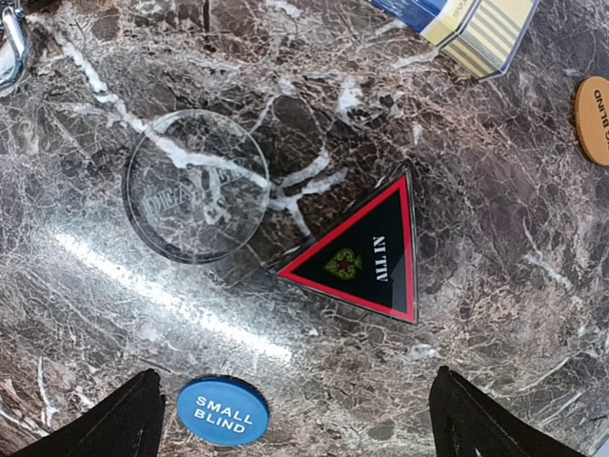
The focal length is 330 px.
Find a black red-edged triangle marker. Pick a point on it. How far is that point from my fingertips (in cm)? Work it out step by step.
Where the fingertips would meet: pixel (296, 394), depth ≈ 9.4 cm
Black red-edged triangle marker: pixel (360, 264), depth ≈ 12.3 cm
Ahead = object depth − fingertip depth = 12.3 − 9.4 = 2.9 cm
Right of the fingertips ≈ 2.4 cm
Down from the fingertips ≈ -3.9 cm
Straight-line distance = √(ahead² + right² + down²) = √(2.9² + 2.4² + (-3.9)²) = 5.4 cm
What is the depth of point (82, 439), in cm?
5.2
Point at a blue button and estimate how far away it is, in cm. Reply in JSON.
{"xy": [223, 409], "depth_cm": 14.5}
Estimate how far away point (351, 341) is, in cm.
14.1
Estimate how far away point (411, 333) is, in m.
0.14
